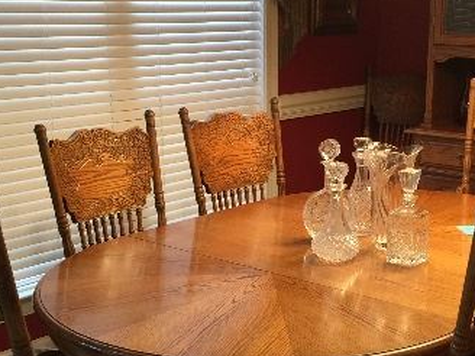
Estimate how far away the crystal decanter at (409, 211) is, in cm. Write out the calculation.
Opposite edges: (407, 167), (406, 268)
Actual span: about 27.0 cm
Span in the image = sqrt((407 - 406)^2 + (268 - 167)^2) = 101 px
Focal length: about 830 px
Distance = focal length * actual span / span in the image = 830 * 27.0 / 101 = 221.9 cm
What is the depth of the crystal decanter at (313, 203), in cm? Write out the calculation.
Opposite edges: (332, 138), (308, 235)
Actual span: about 27.6 cm
Span in the image = sqrt((332 - 308)^2 + (235 - 138)^2) = 100 px
Distance = focal length * actual span / span in the image = 830 * 27.6 / 100 = 229.1 cm
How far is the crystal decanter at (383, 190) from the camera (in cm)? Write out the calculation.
Opposite edges: (382, 145), (382, 248)
Actual span: about 29.9 cm
Span in the image = 248 - 145 = 103 px
Distance = focal length * actual span / span in the image = 830 * 29.9 / 103 = 240.9 cm
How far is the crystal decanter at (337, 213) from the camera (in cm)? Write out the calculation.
Opposite edges: (330, 162), (346, 262)
Actual span: about 27.4 cm
Span in the image = sqrt((346 - 330)^2 + (262 - 162)^2) = 101 px
Distance = focal length * actual span / span in the image = 830 * 27.4 / 101 = 225.2 cm
